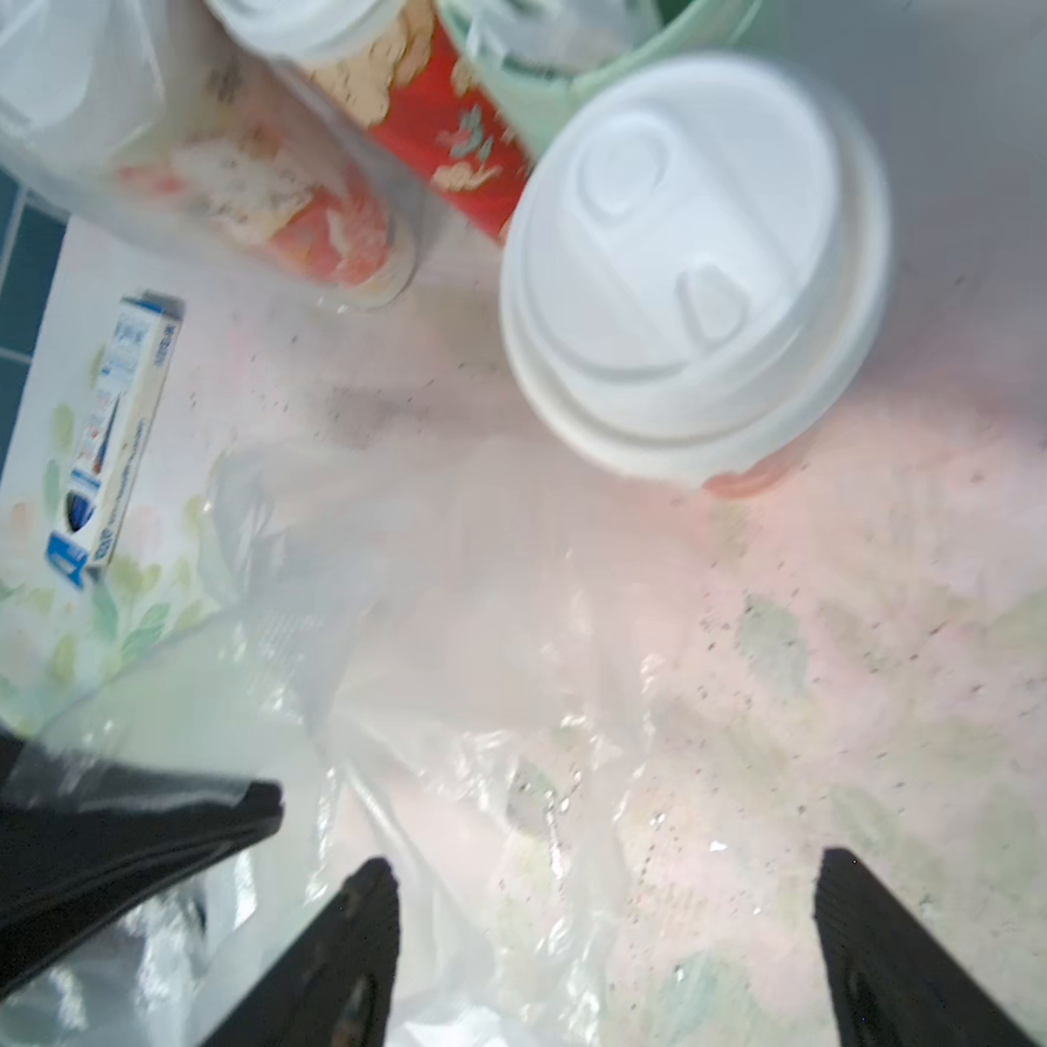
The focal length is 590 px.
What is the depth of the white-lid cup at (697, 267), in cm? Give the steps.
Real size ~ 8.5 cm
Opposite edges: (511, 228), (884, 308)
Apparent size = sqrt((884 - 511)**2 + (308 - 228)**2) = 381 px
Distance = focal length * real size / apparent size = 590 * 8.5 / 381 = 13.2 cm
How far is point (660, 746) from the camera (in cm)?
30.1
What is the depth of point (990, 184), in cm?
26.8
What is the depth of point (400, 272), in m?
0.364
